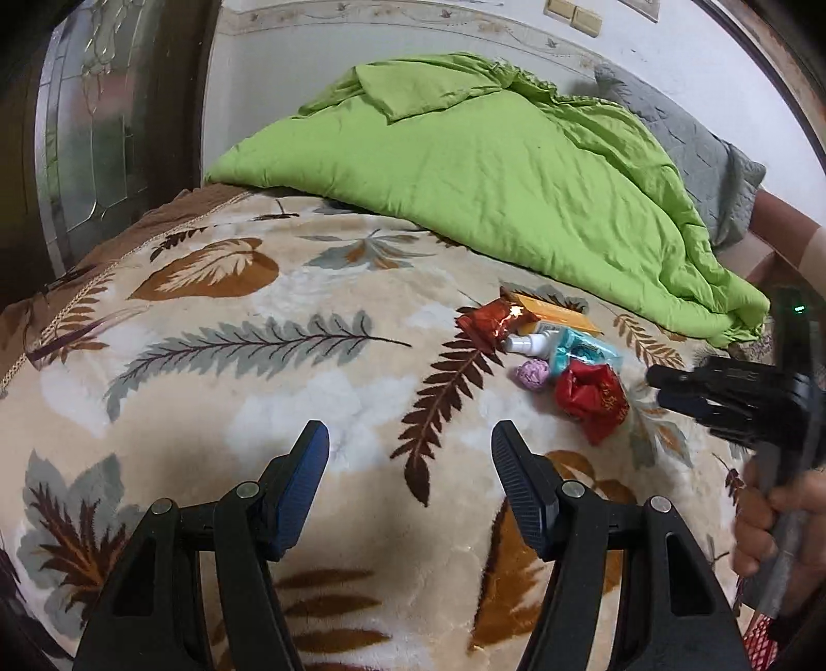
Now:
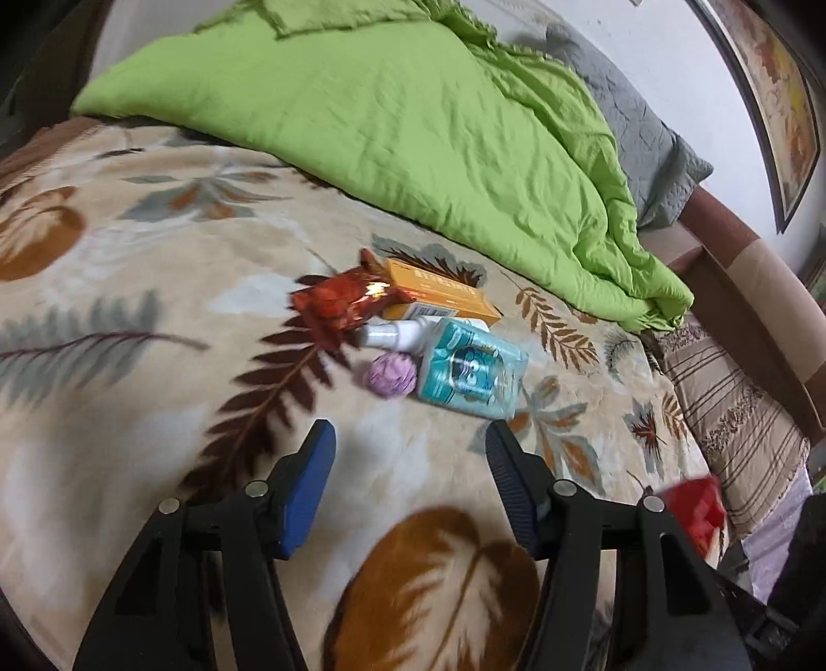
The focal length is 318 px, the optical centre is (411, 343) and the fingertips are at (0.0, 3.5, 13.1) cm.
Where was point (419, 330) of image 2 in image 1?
[546, 340]
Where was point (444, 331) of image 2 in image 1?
[562, 335]
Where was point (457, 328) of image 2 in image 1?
[571, 332]
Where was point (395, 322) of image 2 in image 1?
[528, 335]
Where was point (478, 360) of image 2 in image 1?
[587, 356]
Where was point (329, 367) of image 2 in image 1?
[488, 363]
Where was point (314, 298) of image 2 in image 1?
[474, 318]
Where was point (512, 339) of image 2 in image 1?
[611, 347]
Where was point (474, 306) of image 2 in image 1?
[581, 324]
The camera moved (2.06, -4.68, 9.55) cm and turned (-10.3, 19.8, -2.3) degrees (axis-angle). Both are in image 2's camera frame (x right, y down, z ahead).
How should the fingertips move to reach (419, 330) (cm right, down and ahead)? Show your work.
Same point in image 1: (546, 340)
Lens distortion: small
Without the rotation = (546, 340) rotated by (10.3, -19.8, 2.3) degrees = (431, 287)
Parallax in y = 287 - 330 = -43 px
Pixels from centre = 287 - 343 = -56 px
Depth = (focal length * move down - pixels from centre * move ahead) / parallax = (318 * (-4.68) - (-56) * 9.55) / (-43) = (-1488.24 - (-534.8)) / (-43) = -953.44 / (-43) = 22.2 cm
Right of the camera = (x - centre x) * depth / focal length = (419 - 411) * 22.2 / 318 = 0.6 cm
Down from the camera = (y - centre y) * depth / focal length = (330 - 343) * 22.2 / 318 = -0.9 cm
Offset = (right, down, depth) - fingertips = (0.6, -0.9, 22.2) - (0.0, 3.5, 13.1) = (0.6, -4.4, 9.1) cm
Between the fingers? no
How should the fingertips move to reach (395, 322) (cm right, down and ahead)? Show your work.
Same point in image 1: (528, 335)
Lens distortion: small
Without the rotation = (528, 335) rotated by (10.3, -19.8, 2.3) degrees = (415, 281)
Parallax in y = 281 - 322 = -41 px
Pixels from centre = 281 - 343 = -62 px
Depth = (focal length * move down - pixels from centre * move ahead) / parallax = (318 * (-4.68) - (-62) * 9.55) / (-41) = (-1488.24 - (-592.1)) / (-41) = -896.14 / (-41) = 21.9 cm
Right of the camera = (x - centre x) * depth / focal length = (395 - 411) * 21.9 / 318 = -1.1 cm
Down from the camera = (y - centre y) * depth / focal length = (322 - 343) * 21.9 / 318 = -1.4 cm
Offset = (right, down, depth) - fingertips = (-1.1, -1.4, 21.9) - (0.0, 3.5, 13.1) = (-1.1, -4.9, 8.8) cm
Between the fingers? no
